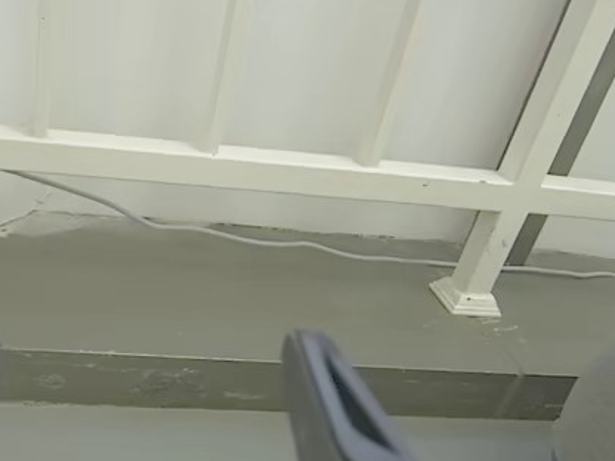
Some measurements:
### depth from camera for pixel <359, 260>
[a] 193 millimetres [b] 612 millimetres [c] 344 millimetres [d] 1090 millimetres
[d]

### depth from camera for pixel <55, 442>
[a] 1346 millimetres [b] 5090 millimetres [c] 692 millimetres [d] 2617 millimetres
[c]

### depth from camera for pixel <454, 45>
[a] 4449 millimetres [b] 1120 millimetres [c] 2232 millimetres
[b]

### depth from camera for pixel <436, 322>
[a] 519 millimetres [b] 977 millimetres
[b]

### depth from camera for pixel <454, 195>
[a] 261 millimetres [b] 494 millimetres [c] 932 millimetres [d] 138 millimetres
[c]

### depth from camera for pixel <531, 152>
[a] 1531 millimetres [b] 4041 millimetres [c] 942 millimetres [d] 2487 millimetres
[c]

